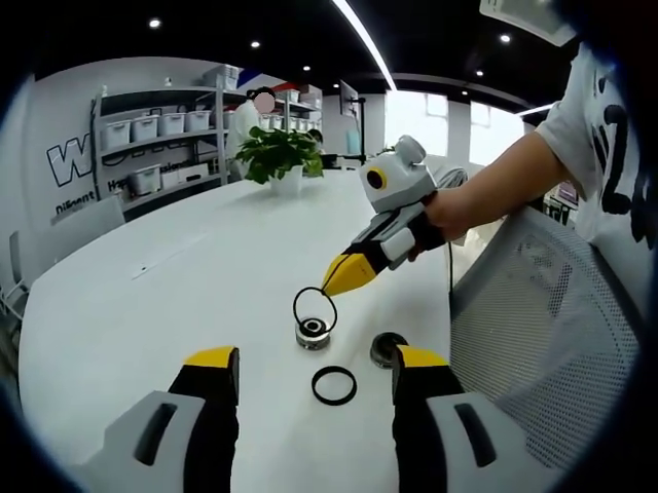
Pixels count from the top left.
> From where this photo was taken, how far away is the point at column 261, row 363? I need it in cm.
It's roughly 21.4 cm from the lens.
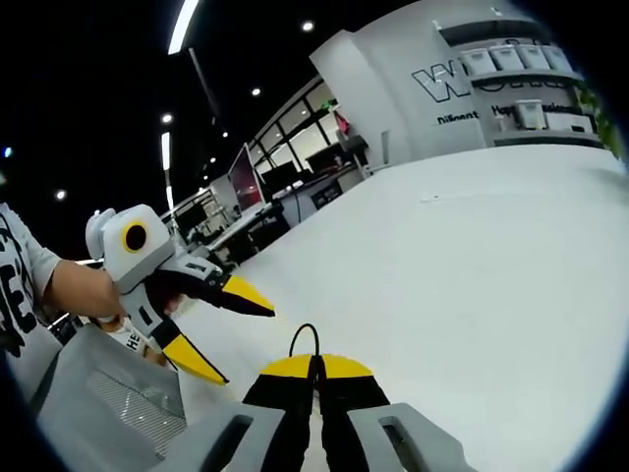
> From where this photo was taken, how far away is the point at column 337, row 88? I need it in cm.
It's roughly 196.1 cm from the lens.
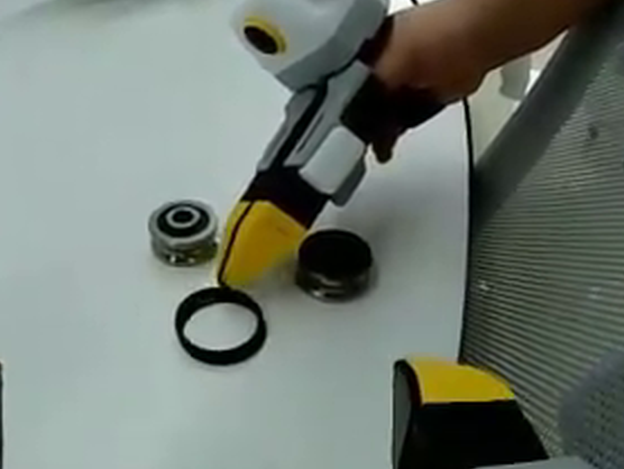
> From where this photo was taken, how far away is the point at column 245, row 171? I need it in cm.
It's roughly 35.3 cm from the lens.
